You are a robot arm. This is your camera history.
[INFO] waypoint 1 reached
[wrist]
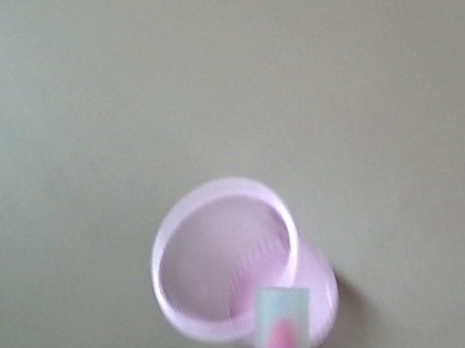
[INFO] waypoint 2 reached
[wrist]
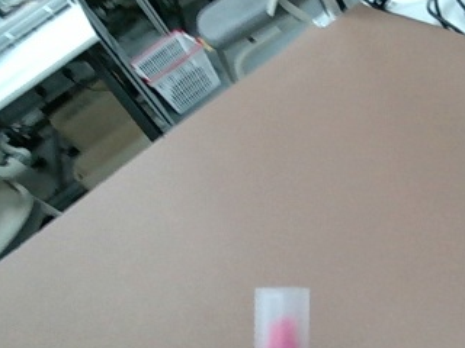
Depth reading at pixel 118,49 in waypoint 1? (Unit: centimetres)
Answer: 57.7 centimeters
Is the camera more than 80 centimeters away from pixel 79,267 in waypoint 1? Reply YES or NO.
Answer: NO
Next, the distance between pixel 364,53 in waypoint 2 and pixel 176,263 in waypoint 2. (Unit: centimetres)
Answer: 36.5 centimeters
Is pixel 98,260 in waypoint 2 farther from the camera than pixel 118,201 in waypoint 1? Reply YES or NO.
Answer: YES
